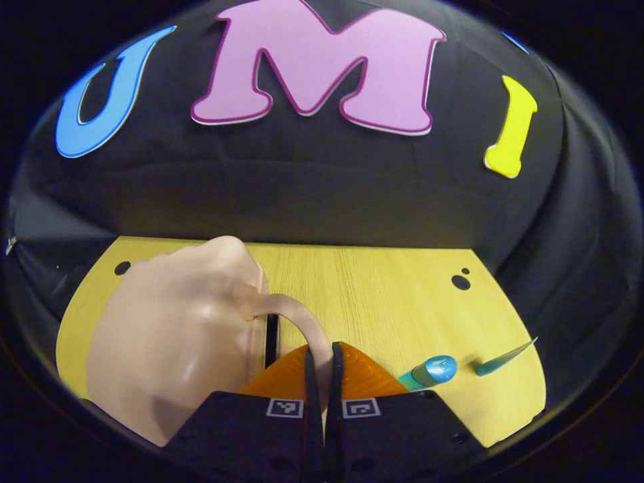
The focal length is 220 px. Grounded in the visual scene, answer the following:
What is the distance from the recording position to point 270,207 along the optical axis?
38.1 cm

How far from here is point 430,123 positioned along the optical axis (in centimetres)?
26.5

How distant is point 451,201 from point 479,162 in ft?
0.397

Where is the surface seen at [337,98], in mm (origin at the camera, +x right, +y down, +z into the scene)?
(20, -227, 237)

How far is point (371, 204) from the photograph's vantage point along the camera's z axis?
15.40 inches

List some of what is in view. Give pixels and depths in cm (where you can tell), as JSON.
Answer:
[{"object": "yellow wooden table", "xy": [365, 294], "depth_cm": 42.2}, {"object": "flat teal tube", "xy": [502, 357]}, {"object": "pale pink suitcase", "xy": [171, 343]}, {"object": "shiny blue cap", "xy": [428, 371], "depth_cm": 17.0}]

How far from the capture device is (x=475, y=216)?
1.410 ft

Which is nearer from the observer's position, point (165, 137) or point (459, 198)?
point (165, 137)

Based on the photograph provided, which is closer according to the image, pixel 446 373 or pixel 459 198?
pixel 446 373

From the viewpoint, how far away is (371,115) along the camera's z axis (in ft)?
0.849

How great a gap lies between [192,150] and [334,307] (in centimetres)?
40.3

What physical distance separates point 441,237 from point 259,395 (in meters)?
0.538

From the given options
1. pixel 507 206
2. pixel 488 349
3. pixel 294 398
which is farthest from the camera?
pixel 507 206

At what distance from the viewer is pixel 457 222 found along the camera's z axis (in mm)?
443

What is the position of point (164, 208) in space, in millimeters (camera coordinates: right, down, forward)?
(-322, -78, 350)

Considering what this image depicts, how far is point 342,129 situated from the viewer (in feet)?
0.909

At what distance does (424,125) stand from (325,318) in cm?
41.6

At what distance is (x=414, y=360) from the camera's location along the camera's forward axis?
29.9 centimetres
